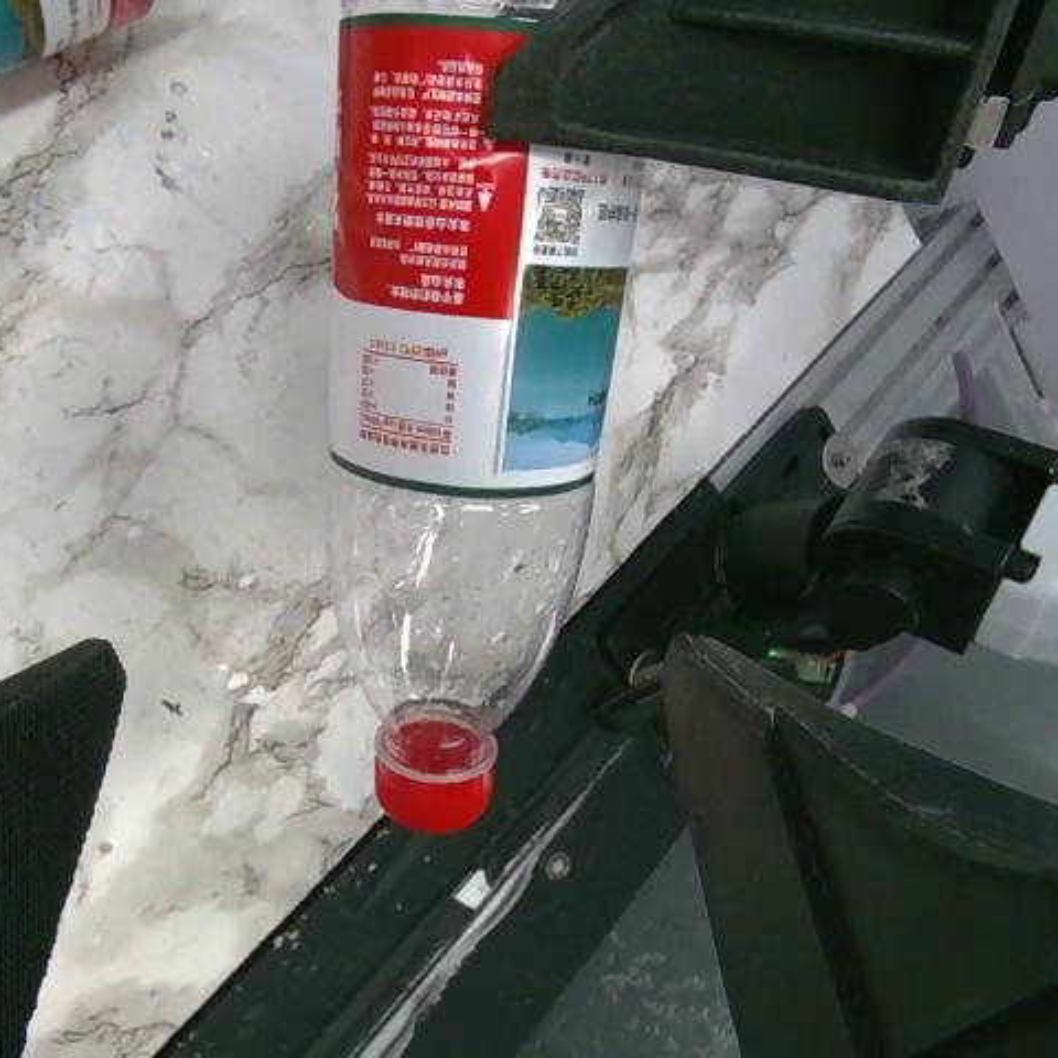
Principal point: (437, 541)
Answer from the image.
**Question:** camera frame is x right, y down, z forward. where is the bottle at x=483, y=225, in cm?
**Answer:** (0.9, -6.0, 18.2)

